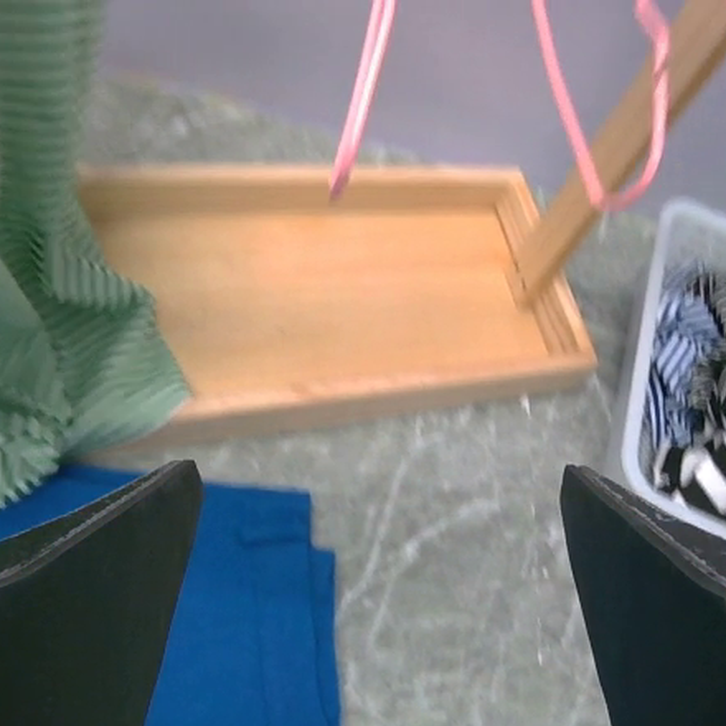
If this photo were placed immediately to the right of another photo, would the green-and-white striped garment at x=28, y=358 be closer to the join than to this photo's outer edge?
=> Yes
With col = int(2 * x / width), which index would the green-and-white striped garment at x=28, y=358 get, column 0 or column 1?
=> Column 0
